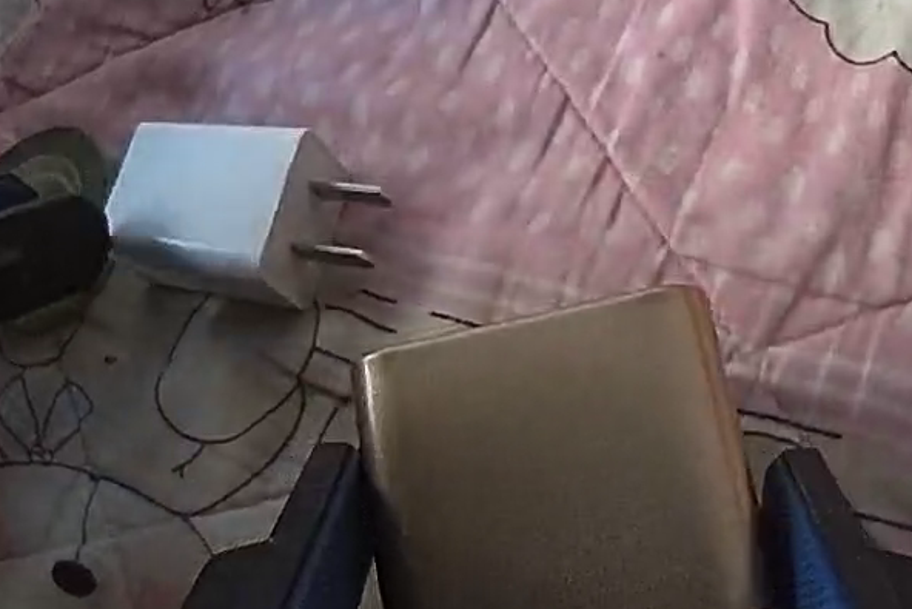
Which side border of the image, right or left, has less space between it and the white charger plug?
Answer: left
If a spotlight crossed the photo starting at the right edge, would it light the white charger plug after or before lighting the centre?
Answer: after
